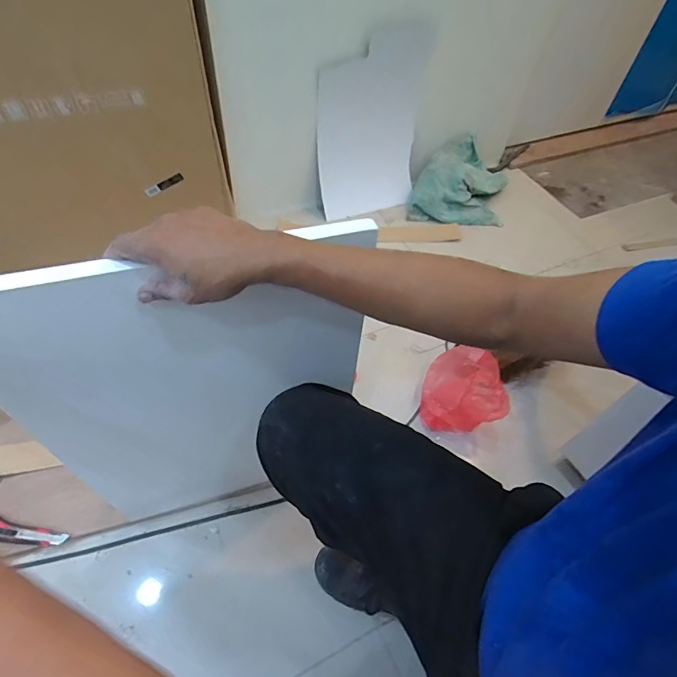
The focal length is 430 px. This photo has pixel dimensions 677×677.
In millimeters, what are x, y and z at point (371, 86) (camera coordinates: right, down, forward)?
(94, -709, 1198)

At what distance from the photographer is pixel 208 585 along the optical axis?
0.78 metres

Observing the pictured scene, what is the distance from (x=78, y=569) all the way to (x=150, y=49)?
1.04 meters

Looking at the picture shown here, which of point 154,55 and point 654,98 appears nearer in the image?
point 154,55

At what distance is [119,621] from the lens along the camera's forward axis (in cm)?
72.9

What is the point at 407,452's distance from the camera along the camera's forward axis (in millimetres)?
498

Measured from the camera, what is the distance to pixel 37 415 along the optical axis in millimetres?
492

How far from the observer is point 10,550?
76.5 centimetres

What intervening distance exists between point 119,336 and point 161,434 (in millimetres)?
232

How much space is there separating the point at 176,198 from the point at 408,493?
3.453 feet

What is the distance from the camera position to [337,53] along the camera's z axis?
111.2cm

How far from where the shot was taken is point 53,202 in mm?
1085

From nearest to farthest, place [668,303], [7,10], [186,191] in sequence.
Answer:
[668,303] → [7,10] → [186,191]

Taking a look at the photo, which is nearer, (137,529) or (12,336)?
(12,336)

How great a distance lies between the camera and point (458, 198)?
145.0 centimetres

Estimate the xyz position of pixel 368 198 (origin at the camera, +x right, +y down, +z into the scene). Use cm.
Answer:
(10.8, -50.5, 153.9)

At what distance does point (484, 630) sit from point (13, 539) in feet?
2.74

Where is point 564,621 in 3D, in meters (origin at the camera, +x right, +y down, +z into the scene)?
(0.151, 0.190, 0.285)

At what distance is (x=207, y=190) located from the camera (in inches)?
47.17

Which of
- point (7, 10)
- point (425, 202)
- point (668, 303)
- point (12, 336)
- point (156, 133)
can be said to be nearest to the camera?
point (668, 303)

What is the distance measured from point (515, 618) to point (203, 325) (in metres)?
0.41

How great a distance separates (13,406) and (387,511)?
0.43 metres
